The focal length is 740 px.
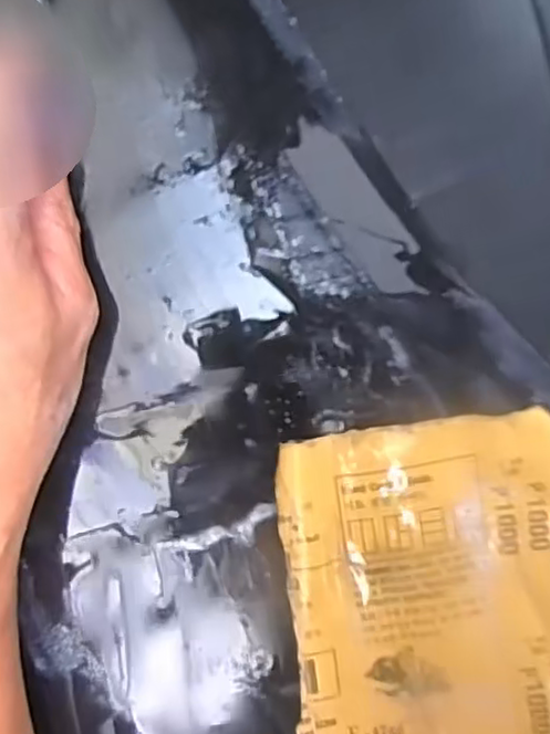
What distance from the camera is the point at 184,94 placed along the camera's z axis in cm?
28.0

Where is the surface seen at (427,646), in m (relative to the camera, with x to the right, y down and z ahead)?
(0.058, 0.109, 0.291)

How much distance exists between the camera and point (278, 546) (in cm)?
28.3

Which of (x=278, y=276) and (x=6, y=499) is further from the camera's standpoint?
(x=278, y=276)

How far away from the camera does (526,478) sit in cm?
28.7

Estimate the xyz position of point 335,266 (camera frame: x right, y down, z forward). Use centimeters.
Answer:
(2.2, -3.7, 28.7)

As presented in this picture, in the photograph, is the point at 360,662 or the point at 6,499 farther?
the point at 360,662

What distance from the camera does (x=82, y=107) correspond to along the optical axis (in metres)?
0.270

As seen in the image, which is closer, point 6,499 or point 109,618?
point 6,499

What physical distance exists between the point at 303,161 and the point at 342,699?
0.207 m

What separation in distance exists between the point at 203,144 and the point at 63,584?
0.177 m

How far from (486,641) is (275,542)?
9.0 cm

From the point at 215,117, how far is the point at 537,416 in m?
0.163

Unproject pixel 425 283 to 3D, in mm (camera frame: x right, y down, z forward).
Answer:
(56, -31, 289)

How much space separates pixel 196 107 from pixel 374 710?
24.1 centimetres

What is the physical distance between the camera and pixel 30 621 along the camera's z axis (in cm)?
28.0

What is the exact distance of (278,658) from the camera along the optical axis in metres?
0.283

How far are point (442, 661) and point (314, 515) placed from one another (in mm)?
77

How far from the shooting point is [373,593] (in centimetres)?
28.6

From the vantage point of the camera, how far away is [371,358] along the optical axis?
288 millimetres

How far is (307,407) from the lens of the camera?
11.22 inches
